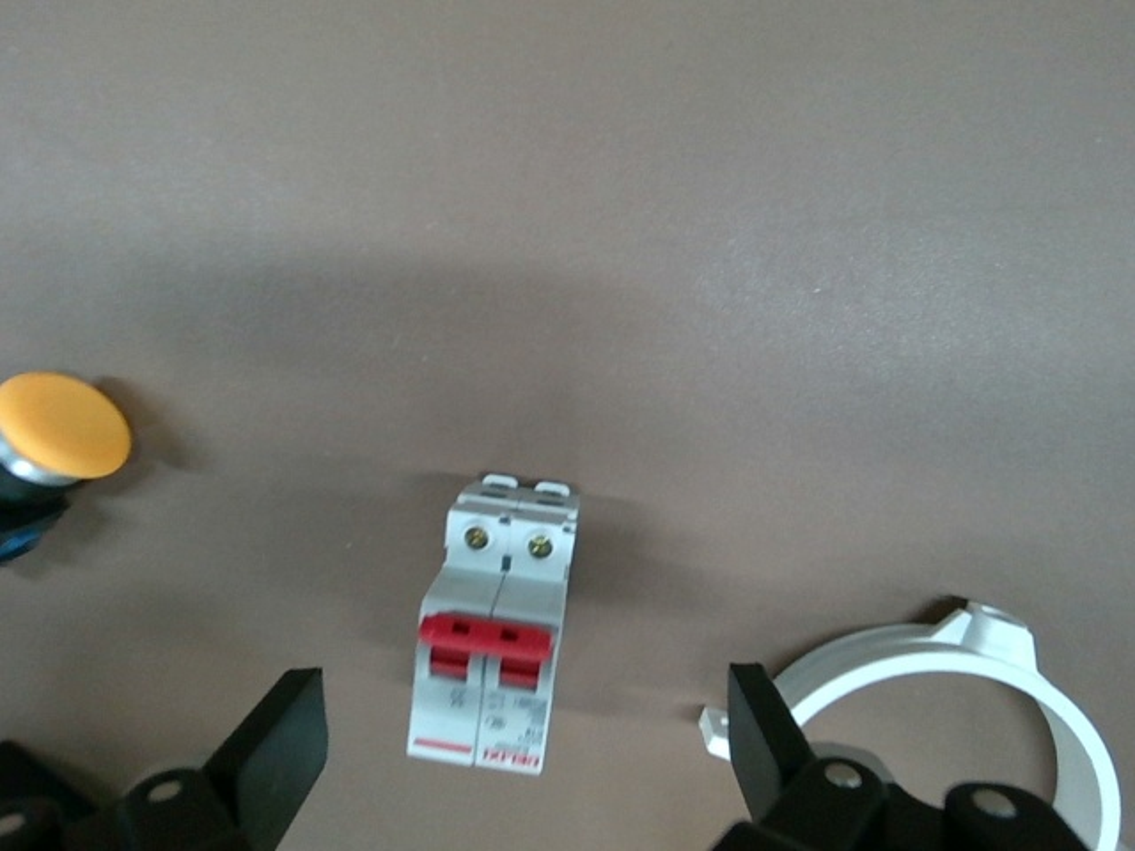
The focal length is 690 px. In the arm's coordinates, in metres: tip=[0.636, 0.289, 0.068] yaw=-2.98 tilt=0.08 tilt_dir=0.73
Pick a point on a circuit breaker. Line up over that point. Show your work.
Circuit breaker: at (497, 626)
Going straight down, the gripper lands at: (529, 667)
Gap right in the image: about -0.007 m
Gap up in the image: about 0.010 m
Image right, in the arm's axes = (cos(yaw), sin(yaw)) = (cos(-2.98), sin(-2.98)) = (-0.987, -0.161)
Image up, in the arm's axes = (-sin(yaw), cos(yaw)) = (0.161, -0.987)
Move = gap right * image right + gap up * image up = -0.007 * (-0.987, -0.161) + 0.010 * (0.161, -0.987) = (0.009, -0.009) m
Target = tip + move = (0.636, 0.289) + (0.009, -0.009) = (0.645, 0.280) m
Length of the move = sqrt(0.009^2 + (-0.009)^2) = 0.013 m
Lined up before moving (within 0.02 m)? 0.013 < 0.02, so yes
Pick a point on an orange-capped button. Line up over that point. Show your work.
Orange-capped button: at (62, 429)
Going straight down, the gripper lands at: (529, 667)
Gap right in the image: about -0.151 m
Gap up in the image: about 0.053 m
Image right, in the arm's axes = (cos(yaw), sin(yaw)) = (cos(-2.98), sin(-2.98)) = (-0.987, -0.161)
Image up, in the arm's axes = (-sin(yaw), cos(yaw)) = (0.161, -0.987)
Move = gap right * image right + gap up * image up = -0.151 * (-0.987, -0.161) + 0.053 * (0.161, -0.987) = (0.158, -0.028) m
Target = tip + move = (0.636, 0.289) + (0.158, -0.028) = (0.794, 0.261) m
Length of the move = sqrt(0.158^2 + (-0.028)^2) = 0.160 m
Lined up before moving (within 0.02 m)? 0.160 >= 0.02, so no
